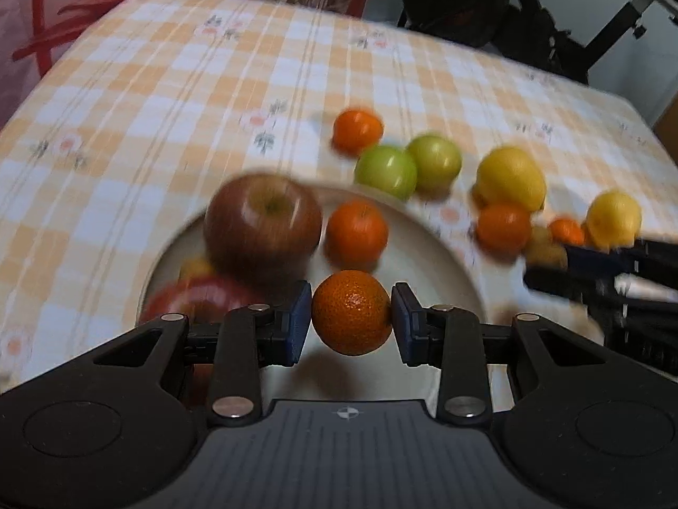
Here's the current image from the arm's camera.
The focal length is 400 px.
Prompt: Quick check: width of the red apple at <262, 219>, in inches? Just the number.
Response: 2.4

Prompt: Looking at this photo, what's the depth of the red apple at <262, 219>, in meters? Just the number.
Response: 0.194

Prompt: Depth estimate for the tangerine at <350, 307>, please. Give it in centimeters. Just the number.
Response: 14.3

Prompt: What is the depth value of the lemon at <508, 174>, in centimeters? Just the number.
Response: 29.2

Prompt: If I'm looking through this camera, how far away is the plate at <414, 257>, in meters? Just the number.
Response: 0.257

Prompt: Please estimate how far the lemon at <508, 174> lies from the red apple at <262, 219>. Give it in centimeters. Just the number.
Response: 19.7

